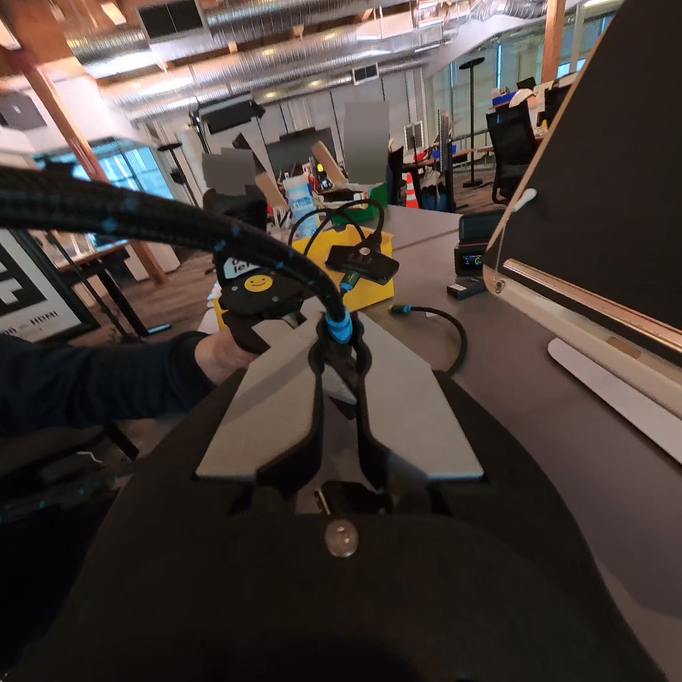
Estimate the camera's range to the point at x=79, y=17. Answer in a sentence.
The estimated depth of the point at x=79, y=17 from the camera is 312.4 cm.

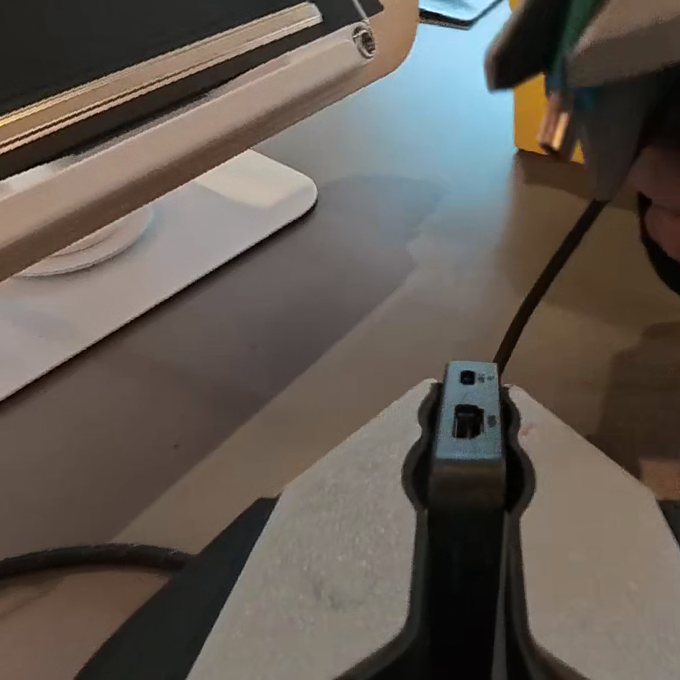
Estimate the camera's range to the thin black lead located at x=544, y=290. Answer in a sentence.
The estimated depth of the thin black lead located at x=544, y=290 from the camera is 27.6 cm.

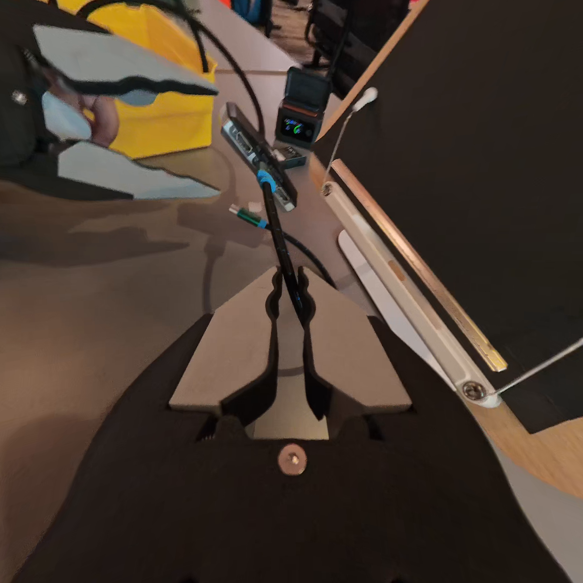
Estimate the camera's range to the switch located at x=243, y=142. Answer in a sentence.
The estimated depth of the switch located at x=243, y=142 from the camera is 18.9 cm.

